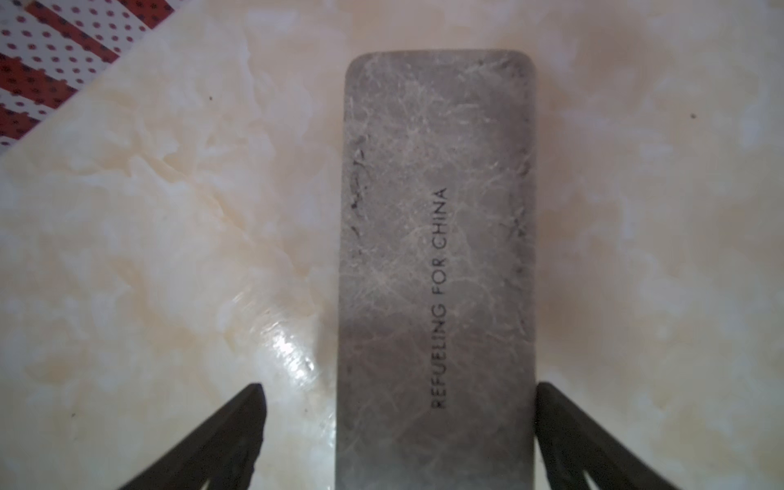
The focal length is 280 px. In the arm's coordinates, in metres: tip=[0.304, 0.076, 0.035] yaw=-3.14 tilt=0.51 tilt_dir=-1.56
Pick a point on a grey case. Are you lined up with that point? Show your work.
Grey case: at (437, 383)
Going straight down, the gripper lands at: (396, 398)
Error right in the picture ≈ 0.013 m
Error up in the picture ≈ 0.007 m
Picture right, in the arm's axes = (cos(yaw), sin(yaw)) = (cos(-3.14), sin(-3.14)) = (-1.000, -0.002)
Picture up, in the arm's axes = (-sin(yaw), cos(yaw)) = (0.002, -1.000)
Move = error right × picture right + error up × picture up = 0.013 × (-1.000, -0.002) + 0.007 × (0.002, -1.000) = (-0.013, -0.007) m
New position = tip + move = (0.304, 0.076) + (-0.013, -0.007) = (0.291, 0.069) m
Distance to move = √((-0.013)² + (-0.007)²) = 0.015 m
Lined up (within 0.02 m)? 0.015 < 0.02, so yes
